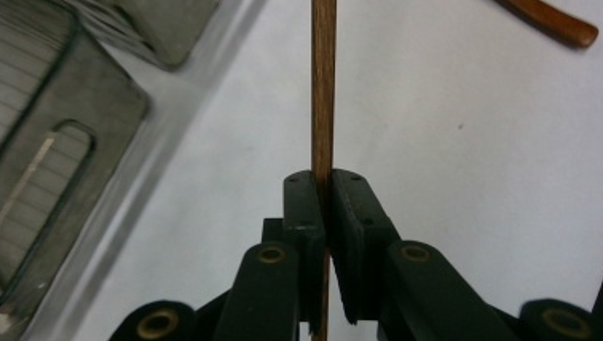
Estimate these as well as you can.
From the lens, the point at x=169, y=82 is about 19 cm away.
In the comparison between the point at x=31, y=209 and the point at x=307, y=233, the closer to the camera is the point at x=307, y=233.
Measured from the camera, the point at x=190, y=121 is 19 cm away.
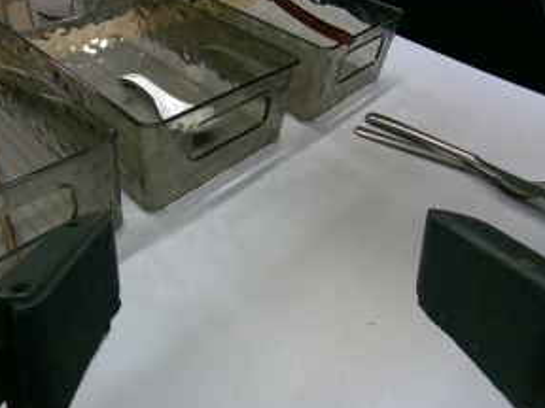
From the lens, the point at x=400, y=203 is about 34 cm away.
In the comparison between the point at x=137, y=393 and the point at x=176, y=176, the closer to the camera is the point at x=137, y=393.
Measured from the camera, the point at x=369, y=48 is 42 cm away.
